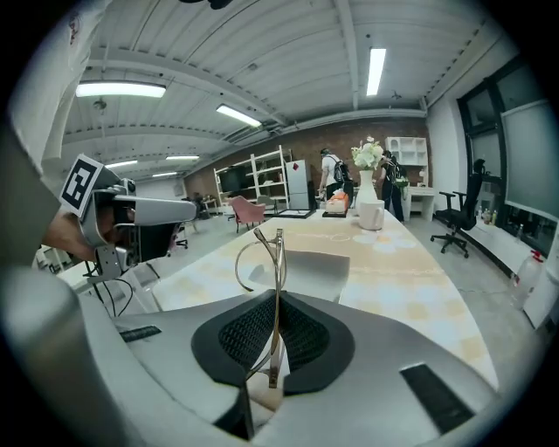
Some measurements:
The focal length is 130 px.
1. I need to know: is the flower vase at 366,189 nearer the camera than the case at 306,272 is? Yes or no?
No
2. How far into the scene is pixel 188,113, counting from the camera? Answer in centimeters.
201.1 centimeters
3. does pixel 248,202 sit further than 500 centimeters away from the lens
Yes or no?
No
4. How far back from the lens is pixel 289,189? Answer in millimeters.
3600 millimeters
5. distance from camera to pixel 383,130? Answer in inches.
95.3 inches
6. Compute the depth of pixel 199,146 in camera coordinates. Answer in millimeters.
3942 millimeters
